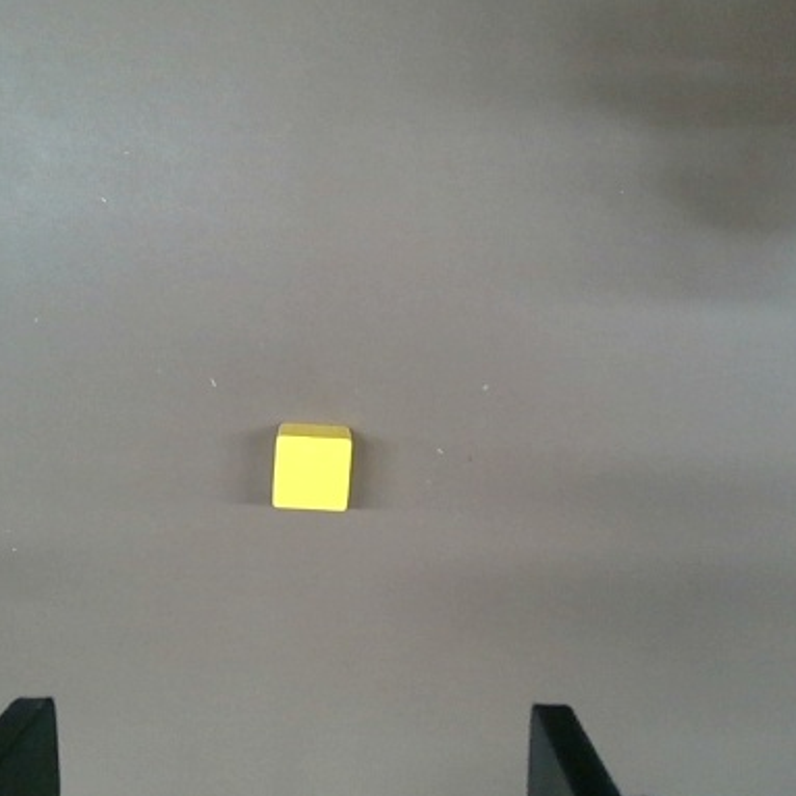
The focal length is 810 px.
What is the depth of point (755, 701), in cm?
62.1
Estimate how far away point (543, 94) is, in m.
0.534
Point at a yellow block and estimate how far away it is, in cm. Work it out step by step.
Location: (312, 466)
Edge pixels: (272, 465), (351, 469)
Apparent size = √((351 − 272)² + (469 − 465)²) = 79 px
True size ≈ 5.2 cm
Depth = focal length × true size ÷ apparent size = 810 × 5.2 ÷ 79 = 53.3 cm
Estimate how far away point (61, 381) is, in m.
0.570
